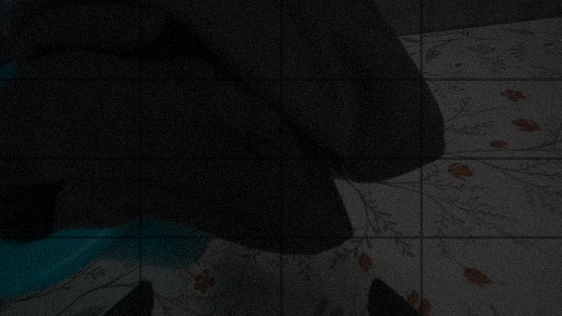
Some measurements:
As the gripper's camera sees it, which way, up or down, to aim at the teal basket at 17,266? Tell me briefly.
Up, in the image.
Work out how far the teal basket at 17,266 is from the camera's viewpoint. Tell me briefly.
Approximately 5.7 cm.
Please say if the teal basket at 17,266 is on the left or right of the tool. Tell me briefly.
Left, judging by the image.
